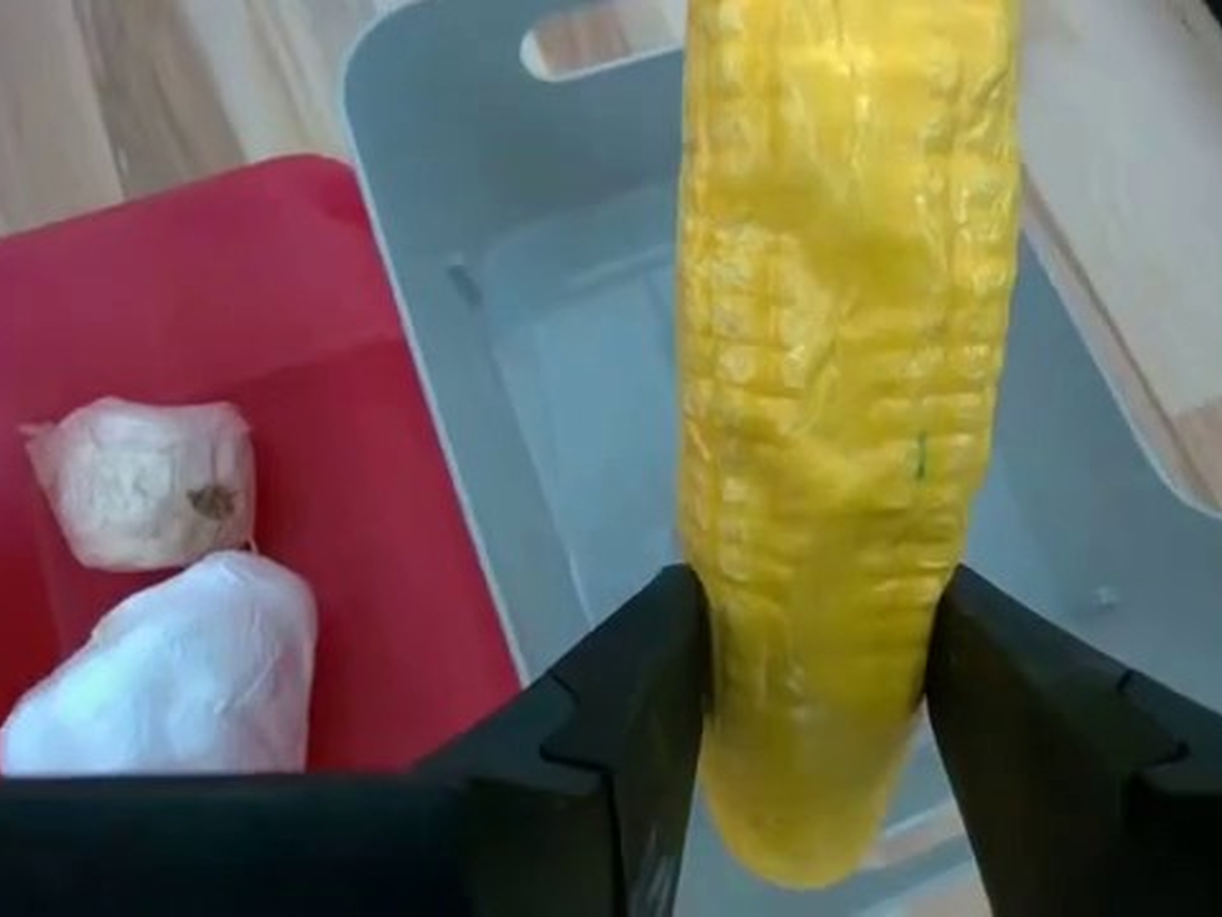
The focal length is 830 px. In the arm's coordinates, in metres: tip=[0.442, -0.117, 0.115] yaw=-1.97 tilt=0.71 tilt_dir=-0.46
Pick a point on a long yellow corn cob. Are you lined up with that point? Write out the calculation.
Long yellow corn cob: at (849, 357)
Going straight down, the gripper lands at: (813, 605)
Gap right in the image ≈ -0.001 m
Gap up in the image ≈ 0.019 m
Image right, in the arm's axes = (cos(yaw), sin(yaw)) = (cos(-1.97), sin(-1.97)) = (-0.389, -0.921)
Image up, in the arm's axes = (-sin(yaw), cos(yaw)) = (0.921, -0.389)
Move = gap right × image right + gap up × image up = -0.001 × (-0.389, -0.921) + 0.019 × (0.921, -0.389) = (0.018, -0.006) m
Target = tip + move = (0.442, -0.117) + (0.018, -0.006) = (0.460, -0.123) m
Distance to move = √(0.018² + (-0.006)²) = 0.019 m
Lined up (within 0.02 m)? 0.019 < 0.02, so yes
